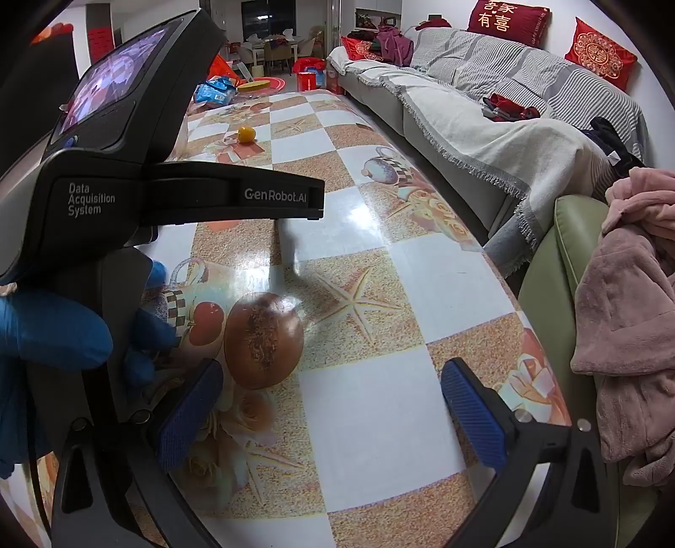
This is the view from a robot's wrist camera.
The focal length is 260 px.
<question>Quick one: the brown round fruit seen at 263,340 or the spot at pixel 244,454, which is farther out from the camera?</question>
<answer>brown round fruit seen at 263,340</answer>
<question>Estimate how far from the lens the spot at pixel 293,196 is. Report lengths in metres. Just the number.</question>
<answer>0.104</answer>
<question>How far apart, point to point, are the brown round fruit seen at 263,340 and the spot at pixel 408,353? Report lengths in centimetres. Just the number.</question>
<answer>6.9</answer>
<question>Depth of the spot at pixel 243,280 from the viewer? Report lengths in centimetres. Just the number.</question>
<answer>14.2</answer>
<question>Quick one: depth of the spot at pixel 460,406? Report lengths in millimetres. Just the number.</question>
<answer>84</answer>
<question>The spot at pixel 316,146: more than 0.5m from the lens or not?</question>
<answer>No</answer>
